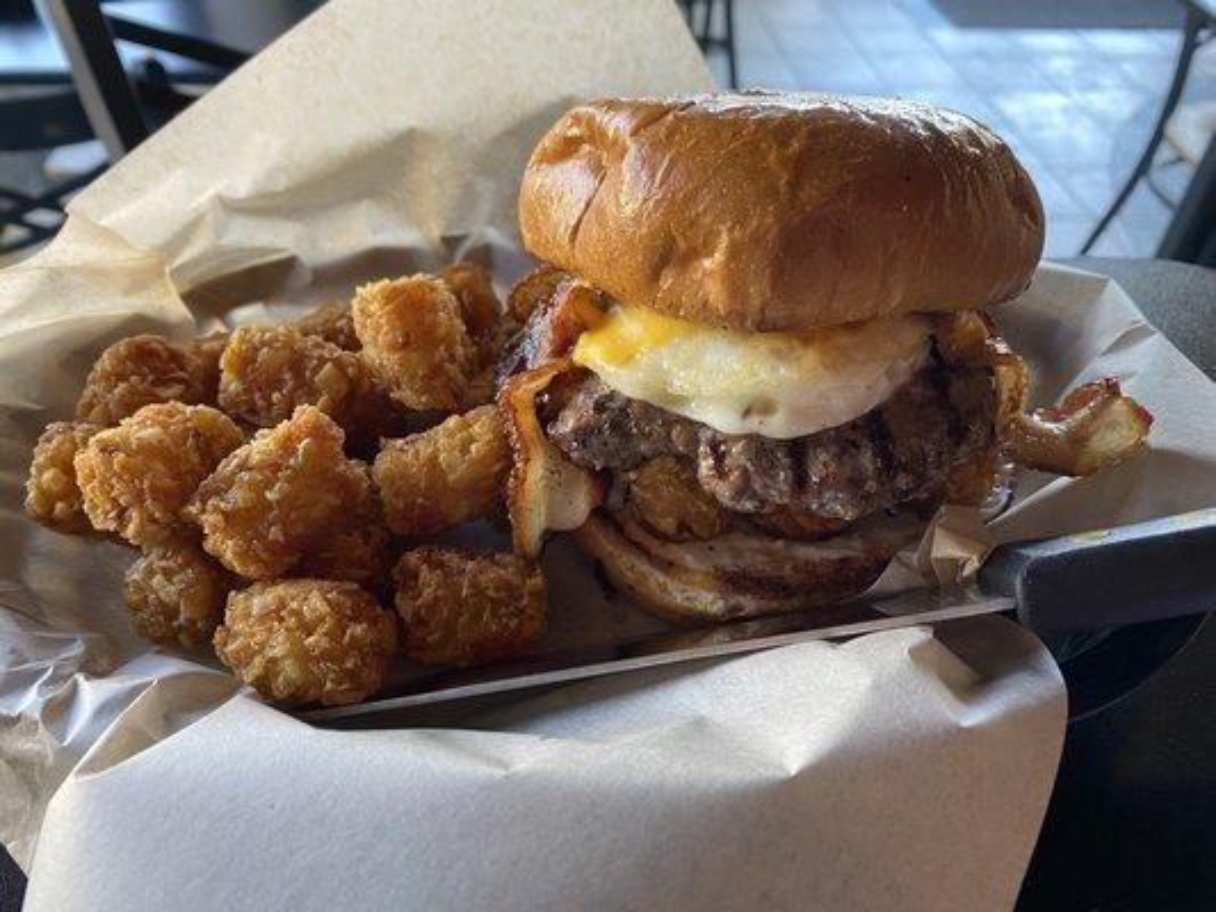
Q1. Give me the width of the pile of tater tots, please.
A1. 107 mm

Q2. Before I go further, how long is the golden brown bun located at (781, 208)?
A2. 110 mm

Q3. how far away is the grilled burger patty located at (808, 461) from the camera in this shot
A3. 376 mm

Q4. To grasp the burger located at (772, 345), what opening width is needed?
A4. 119 mm

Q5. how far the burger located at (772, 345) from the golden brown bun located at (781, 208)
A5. 32 mm

